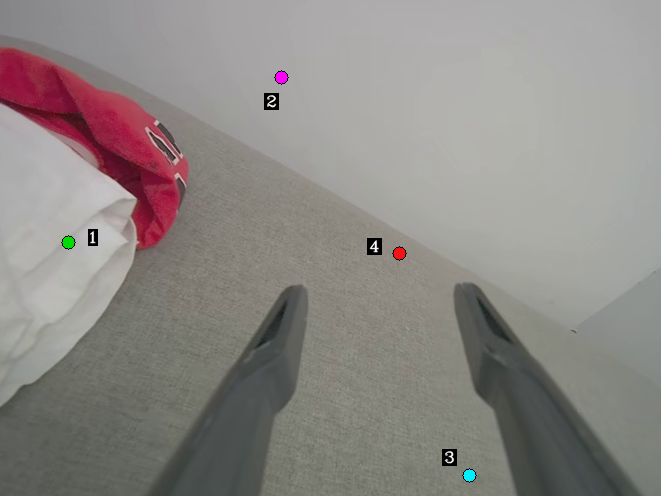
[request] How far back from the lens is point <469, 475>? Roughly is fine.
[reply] approx. 24 cm
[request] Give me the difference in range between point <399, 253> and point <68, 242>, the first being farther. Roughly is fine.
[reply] approx. 21 cm
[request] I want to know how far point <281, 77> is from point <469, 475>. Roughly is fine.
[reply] approx. 49 cm
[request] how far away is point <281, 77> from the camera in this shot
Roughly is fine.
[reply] approx. 50 cm
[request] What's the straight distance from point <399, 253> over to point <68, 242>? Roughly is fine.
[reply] approx. 29 cm
